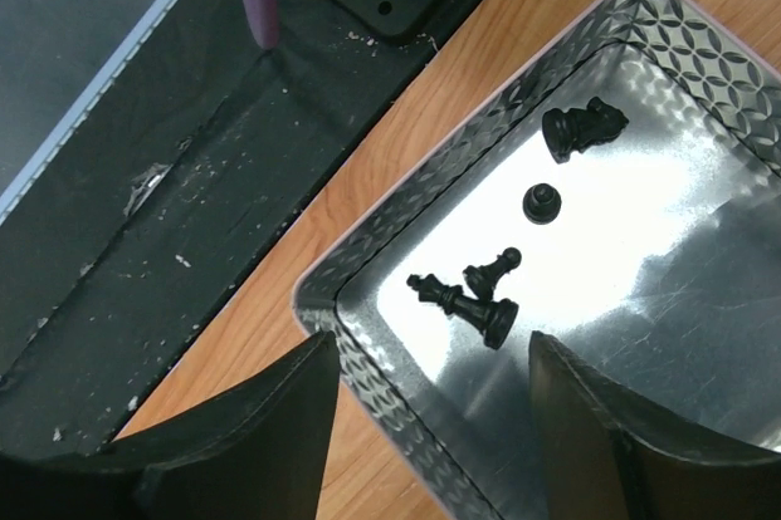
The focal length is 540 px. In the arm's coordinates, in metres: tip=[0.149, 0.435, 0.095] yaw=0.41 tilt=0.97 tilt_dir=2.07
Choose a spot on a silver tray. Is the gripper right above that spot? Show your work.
Silver tray: at (709, 62)
Going straight down, the gripper lands at: (444, 342)
Gap right in the image ~ 0.100 m
Gap up in the image ~ 0.100 m
Image right, in the arm's axes = (cos(yaw), sin(yaw)) = (cos(0.41), sin(0.41)) = (0.917, 0.399)
Image up, in the arm's axes = (-sin(yaw), cos(yaw)) = (-0.399, 0.917)
Move = gap right * image right + gap up * image up = 0.100 * (0.917, 0.399) + 0.100 * (-0.399, 0.917) = (0.052, 0.132) m
New position = tip + move = (0.149, 0.435) + (0.052, 0.132) = (0.201, 0.567) m
Length of the move = sqrt(0.052**2 + 0.132**2) = 0.142 m
Lined up (within 0.02 m)? 0.142 >= 0.02, so no
